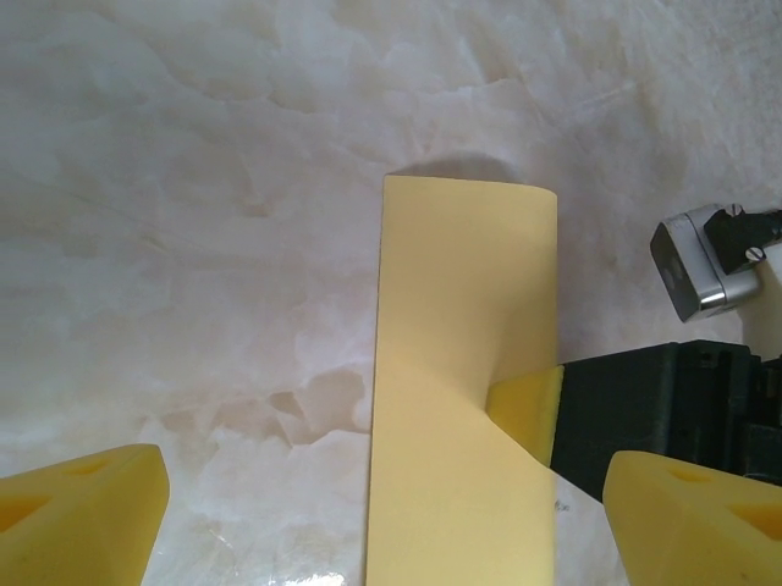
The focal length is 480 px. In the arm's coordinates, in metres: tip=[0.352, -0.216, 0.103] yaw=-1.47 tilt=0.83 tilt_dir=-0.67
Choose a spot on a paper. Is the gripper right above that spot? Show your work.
Paper: at (458, 307)
Going straight down, the gripper lands at: (229, 418)
Gap right in the image ~ 0.101 m
Gap up in the image ~ 0.044 m
Image right, in the arm's axes = (cos(yaw), sin(yaw)) = (cos(-1.47), sin(-1.47)) = (0.101, -0.995)
Image up, in the arm's axes = (-sin(yaw), cos(yaw)) = (0.995, 0.101)
Move = gap right * image right + gap up * image up = 0.101 * (0.101, -0.995) + 0.044 * (0.995, 0.101) = (0.054, -0.096) m
Target = tip + move = (0.352, -0.216) + (0.054, -0.096) = (0.406, -0.312) m
Distance to move = sqrt(0.054**2 + (-0.096)**2) = 0.110 m
Lined up (within 0.02 m)? 0.110 >= 0.02, so no
